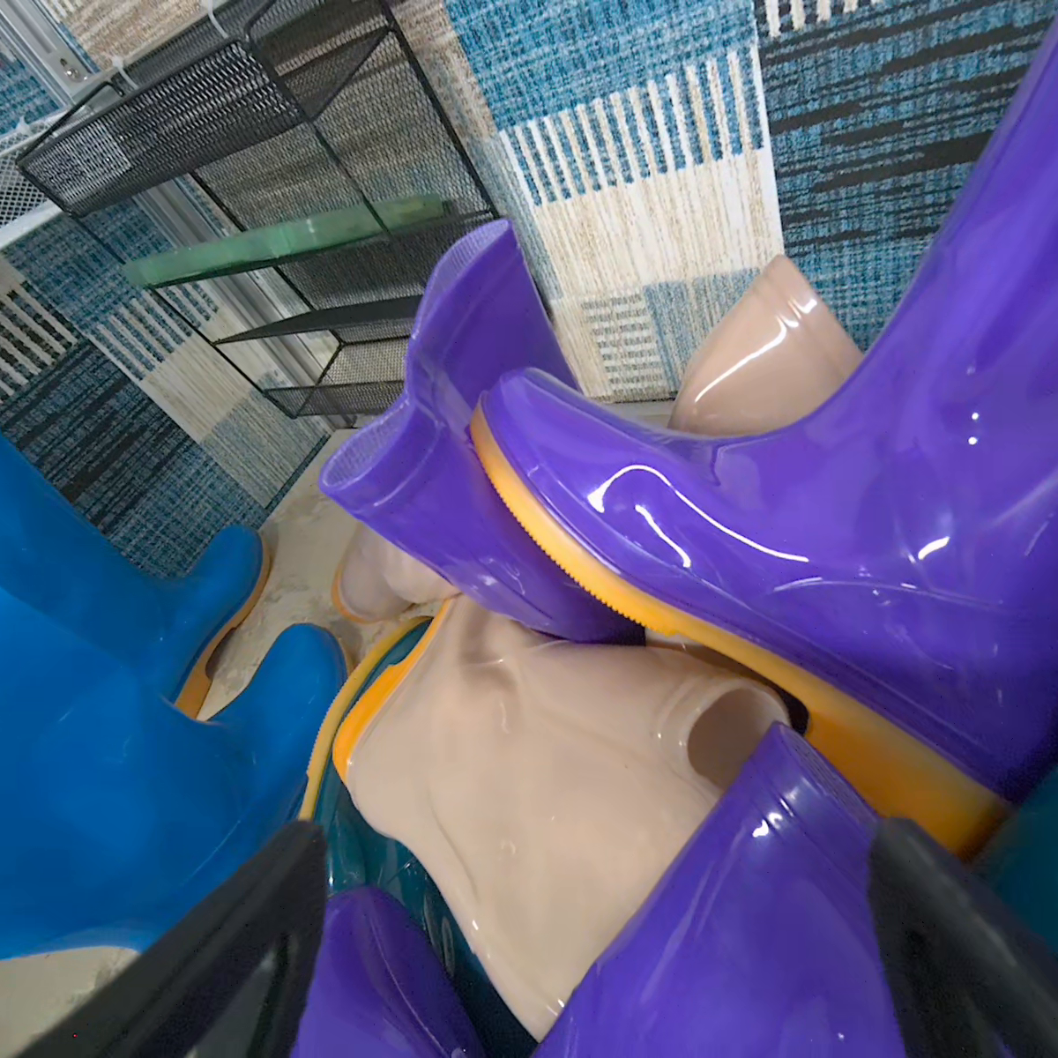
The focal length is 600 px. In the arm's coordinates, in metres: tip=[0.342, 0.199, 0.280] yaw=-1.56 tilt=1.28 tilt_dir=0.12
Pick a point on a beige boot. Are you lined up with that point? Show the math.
Beige boot: pixel (549, 778)
Spot straight below the gripper: (741, 1001)
Error right in the picture: about -0.084 m
Error up in the picture: about 0.090 m
Picture right, in the arm's axes = (cos(yaw), sin(yaw)) = (cos(-1.56), sin(-1.56)) = (0.011, -1.000)
Picture up, in the arm's axes = (-sin(yaw), cos(yaw)) = (1.000, 0.011)
Move = error right * picture right + error up * picture up = -0.084 * (0.011, -1.000) + 0.090 * (1.000, 0.011) = (0.089, 0.085) m
New position = tip + move = (0.342, 0.199) + (0.089, 0.085) = (0.431, 0.284) m
Distance to move = sqrt(0.089^2 + 0.085^2) = 0.123 m
Lined up (within 0.02 m)? 0.123 >= 0.02, so no
